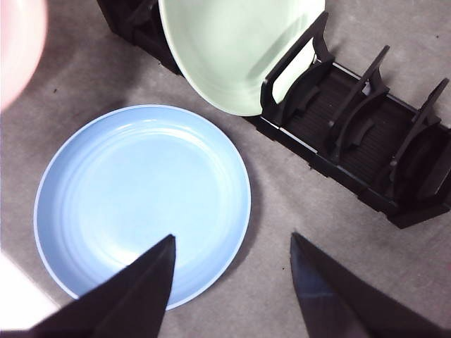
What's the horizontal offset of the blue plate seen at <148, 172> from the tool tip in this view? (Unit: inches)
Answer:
left: 3.4in
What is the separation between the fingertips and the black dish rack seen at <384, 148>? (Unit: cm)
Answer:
about 26.9cm
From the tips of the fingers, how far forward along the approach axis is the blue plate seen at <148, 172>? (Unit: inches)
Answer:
about 7.8in
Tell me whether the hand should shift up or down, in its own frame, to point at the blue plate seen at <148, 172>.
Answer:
down
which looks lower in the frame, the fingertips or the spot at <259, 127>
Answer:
the fingertips
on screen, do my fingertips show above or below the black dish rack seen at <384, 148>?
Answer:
below
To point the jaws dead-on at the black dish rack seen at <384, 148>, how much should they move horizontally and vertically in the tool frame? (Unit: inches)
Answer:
right: 6.3in, down: 1.2in
